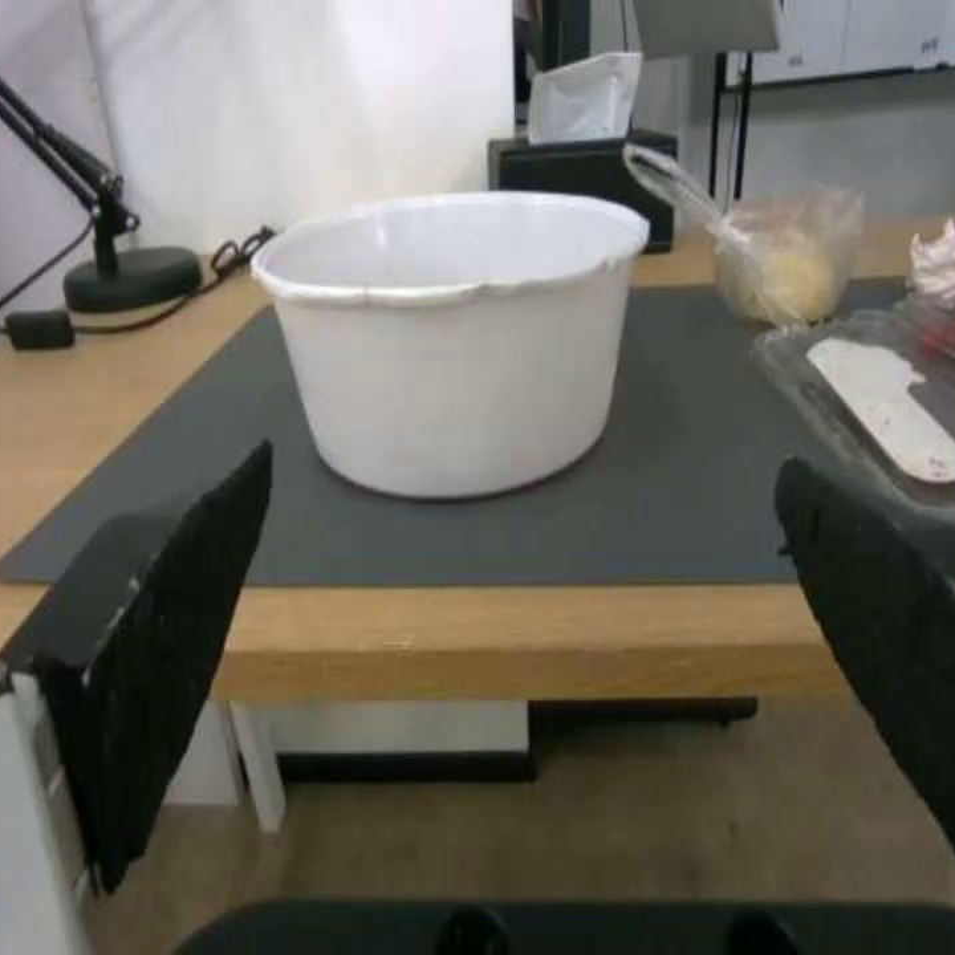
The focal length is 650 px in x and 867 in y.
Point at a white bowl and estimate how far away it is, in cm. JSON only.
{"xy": [456, 337], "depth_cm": 30.1}
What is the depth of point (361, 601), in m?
0.298
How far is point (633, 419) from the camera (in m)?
0.417
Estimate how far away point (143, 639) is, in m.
0.084
